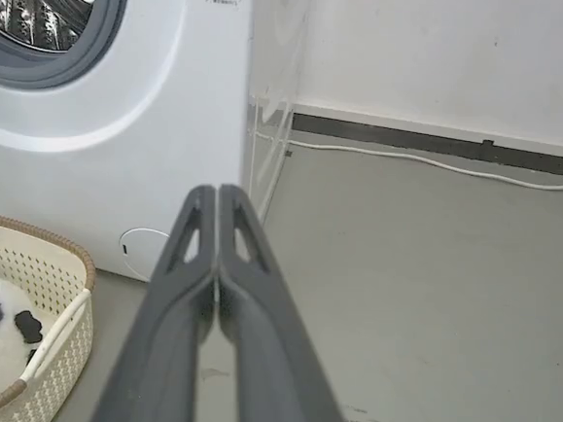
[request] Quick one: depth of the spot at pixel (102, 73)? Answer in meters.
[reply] 0.503 m from the camera.
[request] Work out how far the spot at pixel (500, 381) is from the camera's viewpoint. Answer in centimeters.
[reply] About 68.8 cm from the camera.
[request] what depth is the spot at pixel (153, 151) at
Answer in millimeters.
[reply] It's roughly 532 mm from the lens.
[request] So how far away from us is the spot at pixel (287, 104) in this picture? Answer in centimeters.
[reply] 85.0 cm.
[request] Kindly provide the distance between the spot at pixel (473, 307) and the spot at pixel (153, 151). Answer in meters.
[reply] About 0.538 m.
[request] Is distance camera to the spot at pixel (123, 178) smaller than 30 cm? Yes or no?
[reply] No
